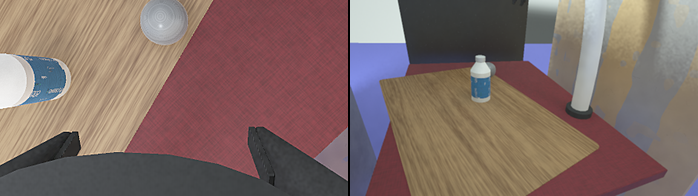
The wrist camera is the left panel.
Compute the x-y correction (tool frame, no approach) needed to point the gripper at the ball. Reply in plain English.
The gripper is lined up with the ball once it moves 1.8 cm to the left and 0.3 cm up.
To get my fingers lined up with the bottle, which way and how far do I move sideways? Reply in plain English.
With respect to the gripper tips, the lateral displacement of the bottle is 18.4 cm to the left.
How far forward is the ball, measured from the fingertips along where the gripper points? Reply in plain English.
Along the gripper's pointing direction, the ball lies ahead of the fingertips by 25.5 cm.
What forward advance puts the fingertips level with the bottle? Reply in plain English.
The axial distance from the jaws to the bottle is 19.5 cm.
